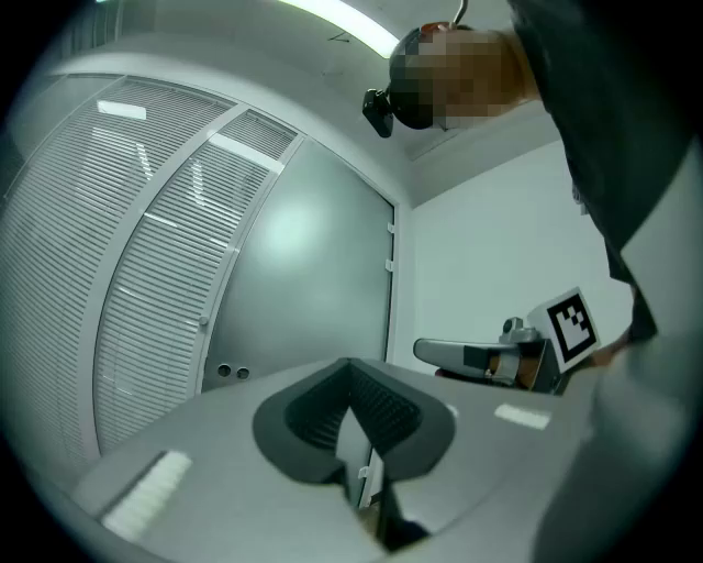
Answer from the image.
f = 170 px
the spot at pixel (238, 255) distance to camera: 53 cm.
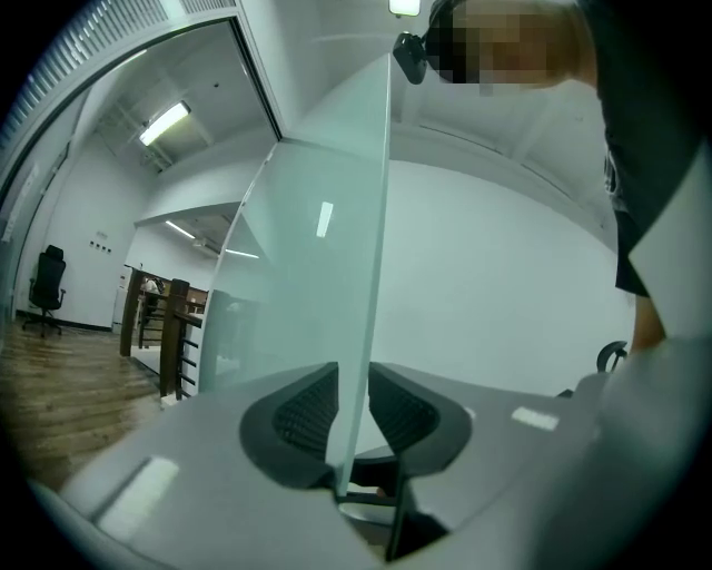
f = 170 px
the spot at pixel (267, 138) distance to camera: 141 cm.
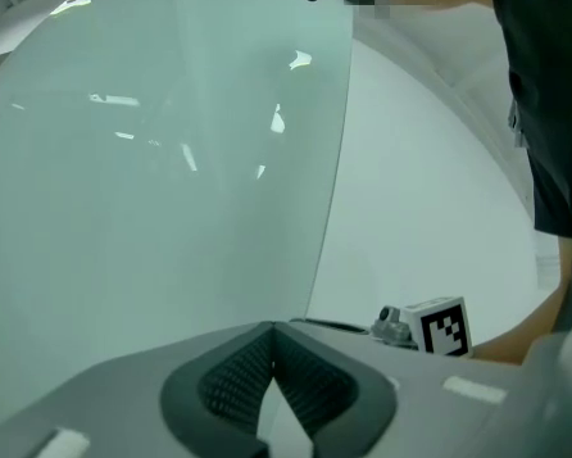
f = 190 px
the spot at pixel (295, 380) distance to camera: 8 cm.
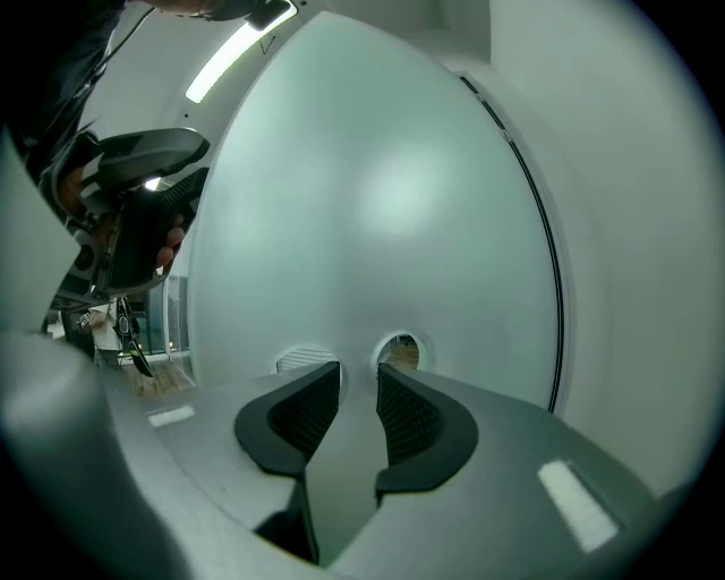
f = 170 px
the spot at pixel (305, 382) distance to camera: 7 cm.
